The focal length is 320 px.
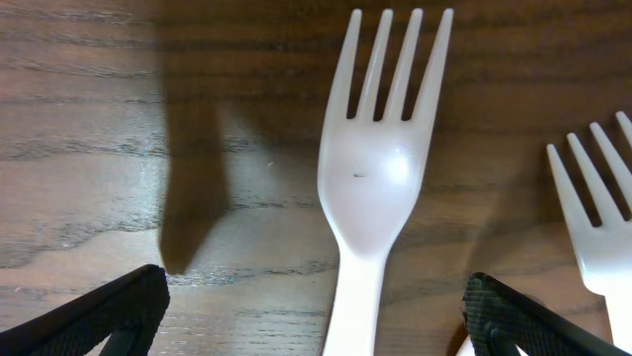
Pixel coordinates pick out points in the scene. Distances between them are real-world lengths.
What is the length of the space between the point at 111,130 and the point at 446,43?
0.268 feet

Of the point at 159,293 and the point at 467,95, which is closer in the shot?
the point at 467,95

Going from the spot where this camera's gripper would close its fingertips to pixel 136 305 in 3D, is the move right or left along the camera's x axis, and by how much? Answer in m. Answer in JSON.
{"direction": "left", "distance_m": 0.045}

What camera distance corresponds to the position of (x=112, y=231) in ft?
0.31

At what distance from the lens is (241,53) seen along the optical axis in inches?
2.76

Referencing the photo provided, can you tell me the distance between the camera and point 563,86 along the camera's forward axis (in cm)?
7.2

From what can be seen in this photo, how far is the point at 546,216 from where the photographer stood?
8.9 cm

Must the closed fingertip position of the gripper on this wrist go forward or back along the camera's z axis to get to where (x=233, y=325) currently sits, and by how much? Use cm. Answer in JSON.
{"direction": "forward", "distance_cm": 2.1}

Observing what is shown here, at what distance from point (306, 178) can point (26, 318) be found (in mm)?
119

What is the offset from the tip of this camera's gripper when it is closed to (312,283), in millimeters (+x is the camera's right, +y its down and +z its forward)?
(0, 0, 9)

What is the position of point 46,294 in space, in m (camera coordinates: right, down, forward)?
(-0.092, 0.040, 0.109)

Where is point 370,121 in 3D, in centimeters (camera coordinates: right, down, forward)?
(1.3, -1.3, 7.5)

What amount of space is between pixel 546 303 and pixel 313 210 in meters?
0.09

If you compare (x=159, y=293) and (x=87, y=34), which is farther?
(x=159, y=293)

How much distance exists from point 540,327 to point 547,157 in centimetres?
4.1

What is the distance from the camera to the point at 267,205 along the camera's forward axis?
0.09 metres

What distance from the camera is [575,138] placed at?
0.08 metres

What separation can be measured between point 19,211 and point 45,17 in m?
0.06

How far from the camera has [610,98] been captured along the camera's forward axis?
7.3 cm

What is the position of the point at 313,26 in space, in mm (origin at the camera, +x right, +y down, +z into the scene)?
(0, -32, 67)

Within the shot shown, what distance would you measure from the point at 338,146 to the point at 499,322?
0.06 m

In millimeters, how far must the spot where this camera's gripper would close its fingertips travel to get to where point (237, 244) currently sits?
27

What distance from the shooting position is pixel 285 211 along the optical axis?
90 millimetres

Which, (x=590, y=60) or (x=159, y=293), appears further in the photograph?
(x=159, y=293)

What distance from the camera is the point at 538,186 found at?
85 mm
